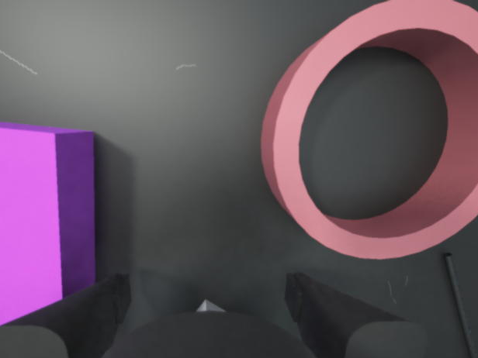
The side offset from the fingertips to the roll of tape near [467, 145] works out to 0.11 meters right.
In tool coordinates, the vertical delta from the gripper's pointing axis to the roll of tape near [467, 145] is 0.06 meters up.
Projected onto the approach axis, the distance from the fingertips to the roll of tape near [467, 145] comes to 0.01 meters.
